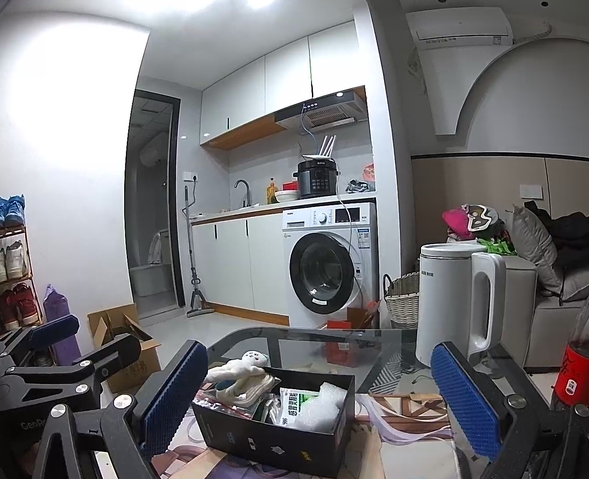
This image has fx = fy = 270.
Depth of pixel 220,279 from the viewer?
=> 233 cm.
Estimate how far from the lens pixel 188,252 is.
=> 249 cm.
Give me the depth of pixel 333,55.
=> 171 cm.
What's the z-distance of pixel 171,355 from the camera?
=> 148 cm.
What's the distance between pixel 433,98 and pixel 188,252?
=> 250 cm.
